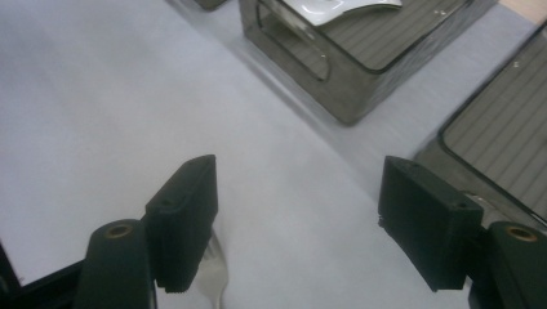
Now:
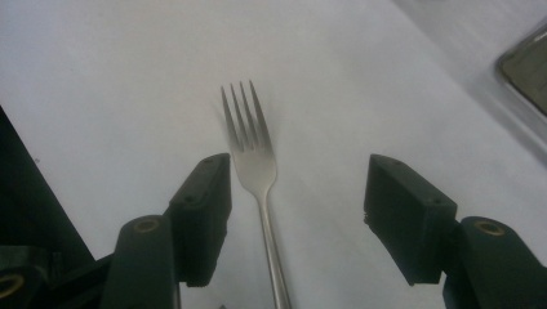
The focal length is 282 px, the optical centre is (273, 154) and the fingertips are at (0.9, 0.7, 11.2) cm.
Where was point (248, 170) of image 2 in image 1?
[204, 277]
